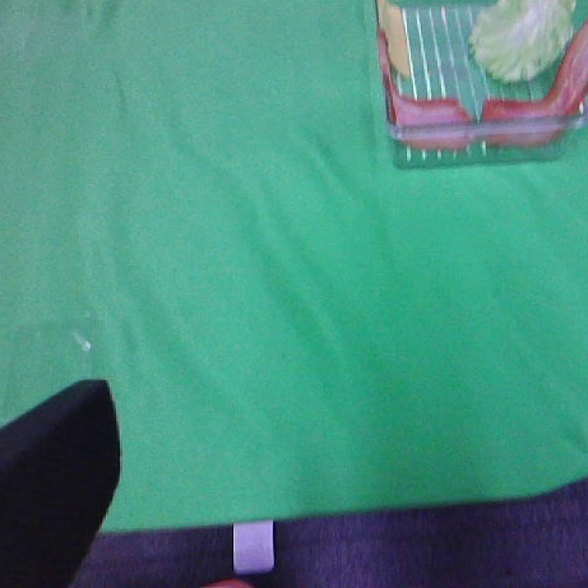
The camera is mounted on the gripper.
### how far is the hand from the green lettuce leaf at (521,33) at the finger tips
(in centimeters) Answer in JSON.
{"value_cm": 41.6}

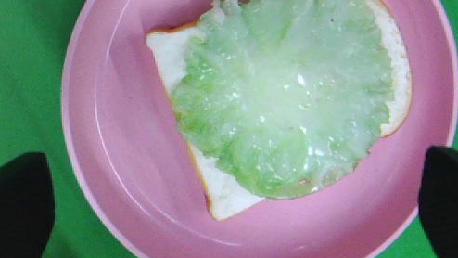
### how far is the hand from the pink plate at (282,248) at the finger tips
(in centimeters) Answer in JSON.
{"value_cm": 16.2}

